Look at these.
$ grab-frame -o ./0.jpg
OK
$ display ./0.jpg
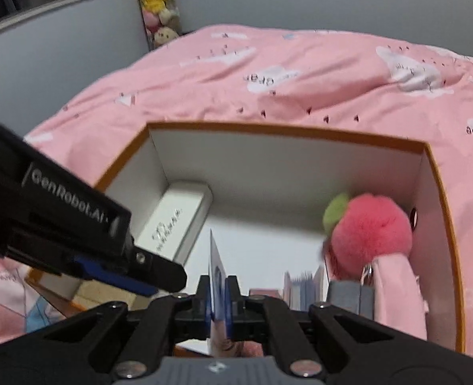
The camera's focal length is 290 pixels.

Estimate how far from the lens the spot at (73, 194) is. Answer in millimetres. 97 millimeters
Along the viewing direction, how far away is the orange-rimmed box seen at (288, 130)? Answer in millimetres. 279 millimeters
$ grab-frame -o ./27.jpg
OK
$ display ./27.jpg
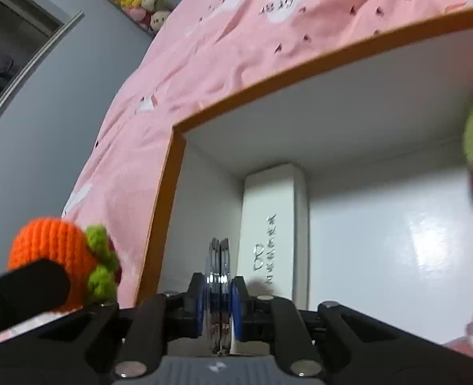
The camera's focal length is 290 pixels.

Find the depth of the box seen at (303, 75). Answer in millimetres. 172 millimeters
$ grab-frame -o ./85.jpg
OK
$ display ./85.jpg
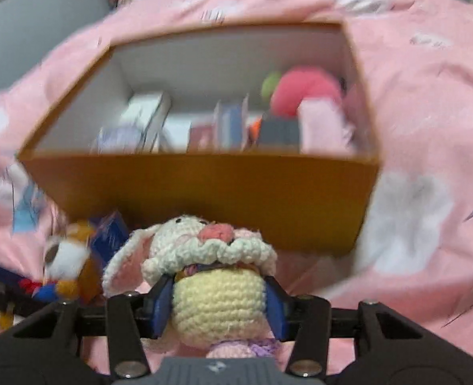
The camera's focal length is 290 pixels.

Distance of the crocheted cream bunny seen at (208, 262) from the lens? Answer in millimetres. 124 millimeters
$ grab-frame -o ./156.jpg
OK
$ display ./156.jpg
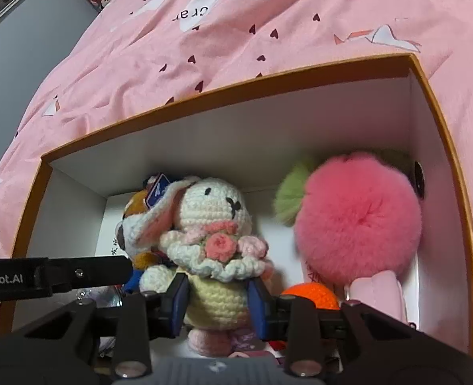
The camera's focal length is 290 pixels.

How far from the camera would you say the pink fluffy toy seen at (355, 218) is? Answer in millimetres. 150 millimeters
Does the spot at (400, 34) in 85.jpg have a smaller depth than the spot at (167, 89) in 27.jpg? no
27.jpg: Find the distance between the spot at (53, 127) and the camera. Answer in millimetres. 1314 millimeters
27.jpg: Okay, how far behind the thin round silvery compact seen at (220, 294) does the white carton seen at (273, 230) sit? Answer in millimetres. 112 millimeters
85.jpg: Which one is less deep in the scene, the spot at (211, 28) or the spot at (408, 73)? the spot at (408, 73)
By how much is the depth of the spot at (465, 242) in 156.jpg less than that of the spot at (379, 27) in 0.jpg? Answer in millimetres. 1499 millimeters
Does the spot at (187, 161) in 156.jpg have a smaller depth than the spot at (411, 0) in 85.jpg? yes
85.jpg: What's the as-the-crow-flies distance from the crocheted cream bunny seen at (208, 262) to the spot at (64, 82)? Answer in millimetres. 383 millimeters
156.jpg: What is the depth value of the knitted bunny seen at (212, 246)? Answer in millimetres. 159 millimeters
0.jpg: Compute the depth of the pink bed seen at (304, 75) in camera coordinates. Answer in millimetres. 556 millimeters
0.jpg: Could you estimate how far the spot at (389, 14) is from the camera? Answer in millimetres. 1500 millimeters
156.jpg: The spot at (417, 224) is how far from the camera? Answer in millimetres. 144 millimeters
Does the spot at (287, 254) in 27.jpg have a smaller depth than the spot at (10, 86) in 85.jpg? yes
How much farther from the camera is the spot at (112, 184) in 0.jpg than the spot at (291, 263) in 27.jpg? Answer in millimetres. 64 millimeters
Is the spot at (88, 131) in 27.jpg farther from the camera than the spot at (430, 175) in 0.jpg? yes
